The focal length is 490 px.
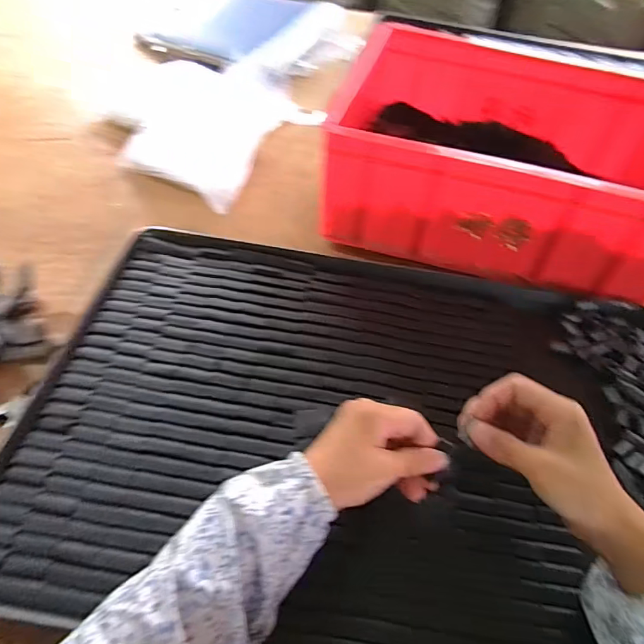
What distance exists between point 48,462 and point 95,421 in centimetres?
4.7

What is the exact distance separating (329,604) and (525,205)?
42.0cm

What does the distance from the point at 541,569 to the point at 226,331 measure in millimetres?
348

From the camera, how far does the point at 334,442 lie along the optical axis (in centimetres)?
35.3

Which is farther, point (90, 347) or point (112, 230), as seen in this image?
point (112, 230)

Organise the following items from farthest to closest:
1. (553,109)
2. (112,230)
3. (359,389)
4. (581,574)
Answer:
(553,109) > (112,230) > (359,389) > (581,574)

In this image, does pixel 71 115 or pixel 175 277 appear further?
pixel 71 115

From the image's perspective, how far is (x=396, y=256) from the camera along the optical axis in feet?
1.951

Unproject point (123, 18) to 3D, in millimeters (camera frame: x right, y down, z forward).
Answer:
(-431, -661, 1135)

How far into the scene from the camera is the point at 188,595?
292mm

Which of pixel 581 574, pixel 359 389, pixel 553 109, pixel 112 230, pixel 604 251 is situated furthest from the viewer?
pixel 553 109

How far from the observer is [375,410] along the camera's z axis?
1.175ft

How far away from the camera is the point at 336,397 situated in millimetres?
450

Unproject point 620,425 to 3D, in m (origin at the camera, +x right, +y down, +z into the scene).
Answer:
(0.287, 0.100, 0.457)

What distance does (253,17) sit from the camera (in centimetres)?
110.3

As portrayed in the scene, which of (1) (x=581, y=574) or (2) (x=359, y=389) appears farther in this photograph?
(2) (x=359, y=389)

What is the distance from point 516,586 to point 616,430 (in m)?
0.191

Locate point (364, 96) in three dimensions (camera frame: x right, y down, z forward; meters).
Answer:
(0.065, -0.332, 0.747)

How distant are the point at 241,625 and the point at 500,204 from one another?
0.450 m

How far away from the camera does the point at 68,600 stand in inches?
13.45

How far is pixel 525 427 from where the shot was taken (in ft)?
1.233

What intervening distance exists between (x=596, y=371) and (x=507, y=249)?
161mm

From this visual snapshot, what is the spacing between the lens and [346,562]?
0.367 metres
